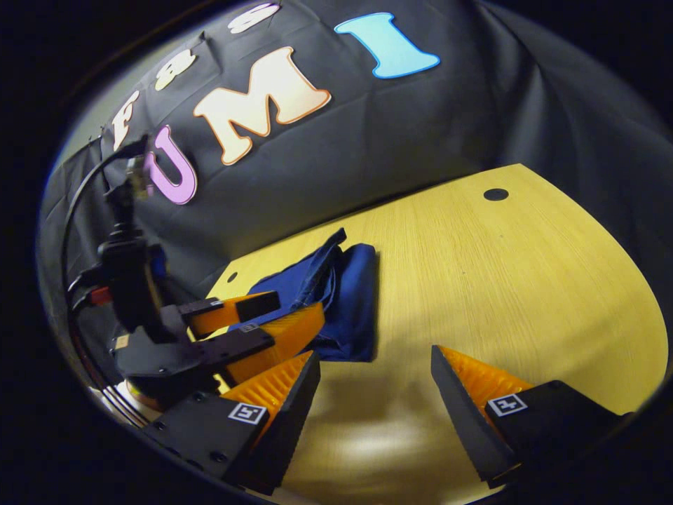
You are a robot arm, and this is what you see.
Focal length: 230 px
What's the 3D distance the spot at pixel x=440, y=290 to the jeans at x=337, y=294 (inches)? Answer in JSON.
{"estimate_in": 6.2}
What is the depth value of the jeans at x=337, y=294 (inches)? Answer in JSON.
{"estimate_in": 13.6}
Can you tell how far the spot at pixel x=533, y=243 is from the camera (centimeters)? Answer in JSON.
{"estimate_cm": 24.4}
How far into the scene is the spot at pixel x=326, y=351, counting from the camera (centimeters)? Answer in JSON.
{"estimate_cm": 28.8}
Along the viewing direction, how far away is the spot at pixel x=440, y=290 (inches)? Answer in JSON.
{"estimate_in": 11.6}
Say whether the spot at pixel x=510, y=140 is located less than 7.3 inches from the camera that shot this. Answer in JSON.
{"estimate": false}
